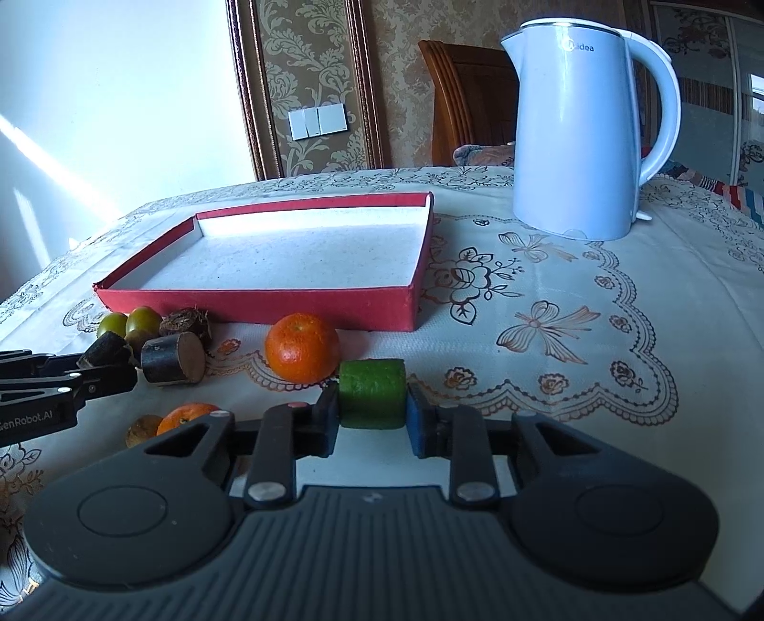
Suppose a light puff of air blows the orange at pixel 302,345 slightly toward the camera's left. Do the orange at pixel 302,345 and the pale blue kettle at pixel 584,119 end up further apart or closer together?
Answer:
Further apart
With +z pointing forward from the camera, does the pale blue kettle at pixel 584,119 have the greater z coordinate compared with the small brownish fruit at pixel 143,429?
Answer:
Yes
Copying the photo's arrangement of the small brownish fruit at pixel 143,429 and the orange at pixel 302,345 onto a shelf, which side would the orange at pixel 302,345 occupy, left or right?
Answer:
Right
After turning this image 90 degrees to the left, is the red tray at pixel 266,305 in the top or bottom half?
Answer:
Bottom
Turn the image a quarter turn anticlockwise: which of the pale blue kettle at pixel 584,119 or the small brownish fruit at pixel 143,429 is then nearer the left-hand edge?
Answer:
The pale blue kettle
